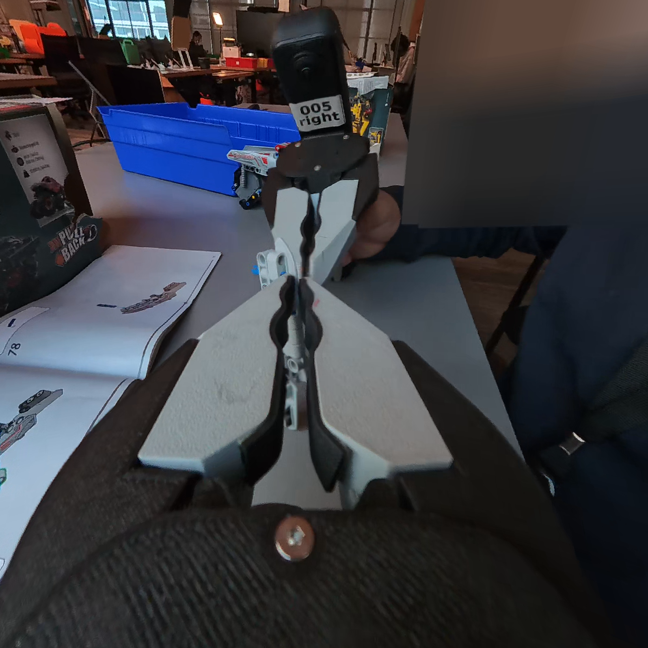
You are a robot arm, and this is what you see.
estimated depth of the grey table at 394,320: 29.8 cm.
farther item, the open instruction booklet at 77,342 vs pixel 16,490: The open instruction booklet at 77,342.
the grey table at 394,320 to the grey Lego panel assembly at 294,367 dist: 15.6 cm.
farther object (the partly built model at 250,173 | pixel 392,432): The partly built model at 250,173.
distance between the blue bin at 178,147 and the partly built model at 250,173: 15.4 cm.
the blue bin at 178,147 distance from viewpoint: 48.9 cm.
viewer distance to the grey Lego panel assembly at 294,367: 16.4 cm.
pixel 181,286 camera range: 31.0 cm.
